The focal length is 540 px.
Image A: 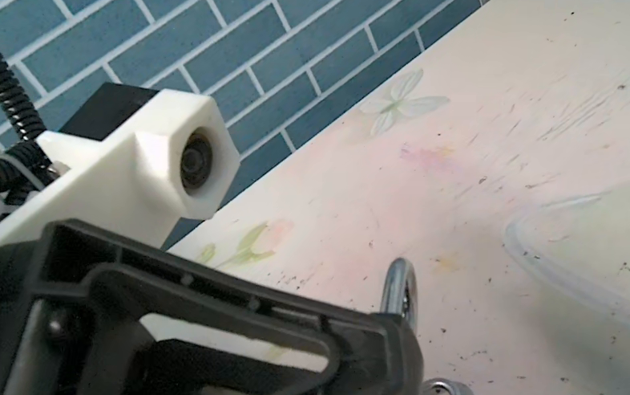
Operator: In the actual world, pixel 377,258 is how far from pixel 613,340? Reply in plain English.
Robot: I get 18.4 centimetres.
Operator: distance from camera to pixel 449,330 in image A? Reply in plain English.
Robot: Around 33.4 centimetres.
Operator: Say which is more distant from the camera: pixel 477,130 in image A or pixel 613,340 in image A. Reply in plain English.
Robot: Looks like pixel 477,130 in image A.
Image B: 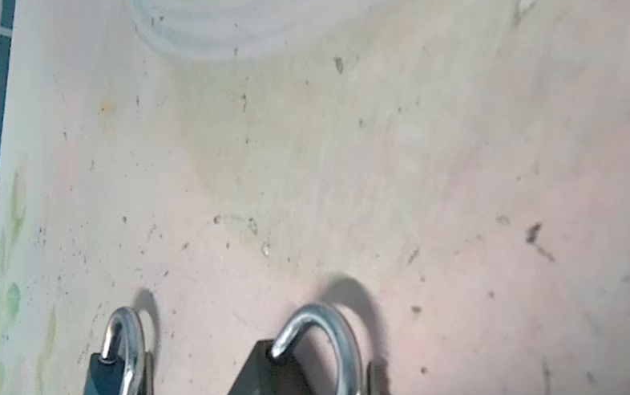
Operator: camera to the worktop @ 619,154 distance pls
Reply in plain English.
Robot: The worktop @ 619,154 sits about 7.3 centimetres away.
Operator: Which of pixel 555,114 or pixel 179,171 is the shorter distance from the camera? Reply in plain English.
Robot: Pixel 555,114 sits closer.
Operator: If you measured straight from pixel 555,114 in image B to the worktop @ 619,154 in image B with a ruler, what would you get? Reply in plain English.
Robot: Straight line: 1.2 centimetres.
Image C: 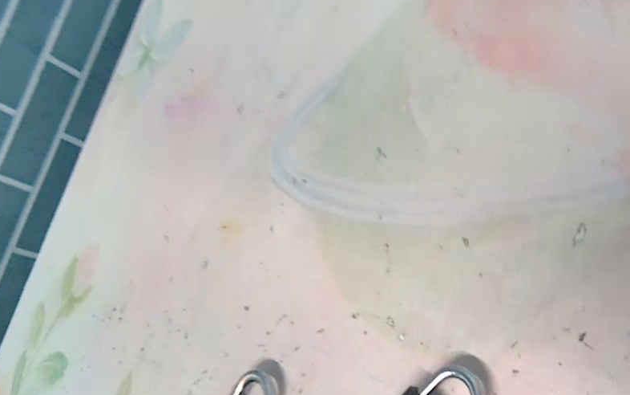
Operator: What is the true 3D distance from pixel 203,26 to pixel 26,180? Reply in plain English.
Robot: 27.6 centimetres or so.
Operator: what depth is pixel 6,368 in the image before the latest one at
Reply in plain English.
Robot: About 41.9 centimetres from the camera.
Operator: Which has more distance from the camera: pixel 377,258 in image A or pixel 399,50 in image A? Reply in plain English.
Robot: Pixel 399,50 in image A sits farther back.
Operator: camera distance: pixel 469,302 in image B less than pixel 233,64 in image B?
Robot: Yes.
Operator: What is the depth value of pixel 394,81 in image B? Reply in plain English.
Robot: It's about 11.0 centimetres away.
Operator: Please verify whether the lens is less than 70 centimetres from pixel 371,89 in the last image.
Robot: Yes.
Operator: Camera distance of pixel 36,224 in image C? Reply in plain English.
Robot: Its depth is about 61.4 centimetres.
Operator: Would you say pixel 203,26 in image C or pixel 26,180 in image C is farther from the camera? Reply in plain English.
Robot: Pixel 26,180 in image C sits farther back.
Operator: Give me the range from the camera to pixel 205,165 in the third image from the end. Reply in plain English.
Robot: The depth is 19.3 centimetres.
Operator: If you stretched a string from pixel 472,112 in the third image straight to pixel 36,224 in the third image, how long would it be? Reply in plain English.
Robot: 52.6 centimetres or so.
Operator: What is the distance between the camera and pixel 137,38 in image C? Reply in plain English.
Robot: Depth: 56.2 centimetres.
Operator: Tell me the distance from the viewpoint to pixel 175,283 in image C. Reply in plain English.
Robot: Pixel 175,283 in image C sits about 37.3 centimetres away.
